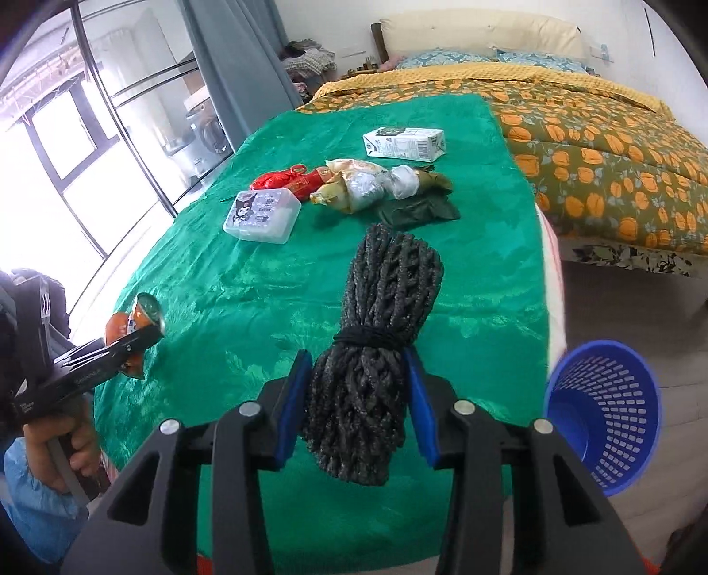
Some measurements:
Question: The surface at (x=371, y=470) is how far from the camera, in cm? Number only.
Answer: 9.0

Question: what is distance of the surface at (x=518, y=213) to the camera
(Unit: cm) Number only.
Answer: 22.0

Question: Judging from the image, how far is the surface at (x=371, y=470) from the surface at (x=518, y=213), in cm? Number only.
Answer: 24.7

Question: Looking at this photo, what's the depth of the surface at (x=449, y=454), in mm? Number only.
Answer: 62

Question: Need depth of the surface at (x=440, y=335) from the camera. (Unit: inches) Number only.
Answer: 6.7

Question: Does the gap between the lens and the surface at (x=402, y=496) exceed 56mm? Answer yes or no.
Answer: yes

